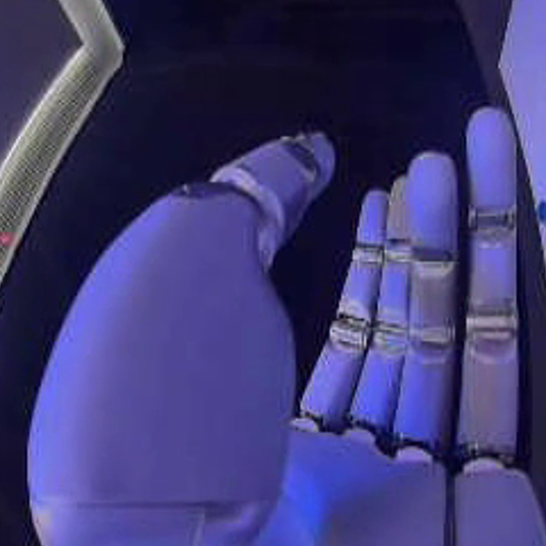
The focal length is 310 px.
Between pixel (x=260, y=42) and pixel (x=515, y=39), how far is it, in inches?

36.6

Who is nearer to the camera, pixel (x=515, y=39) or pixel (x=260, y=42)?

pixel (x=515, y=39)

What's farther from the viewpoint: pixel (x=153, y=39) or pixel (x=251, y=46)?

pixel (x=153, y=39)

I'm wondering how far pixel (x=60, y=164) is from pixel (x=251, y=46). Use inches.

38.5

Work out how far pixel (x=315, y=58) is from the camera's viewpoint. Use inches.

34.3

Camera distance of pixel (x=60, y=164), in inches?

47.5

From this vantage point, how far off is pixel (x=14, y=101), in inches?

40.3

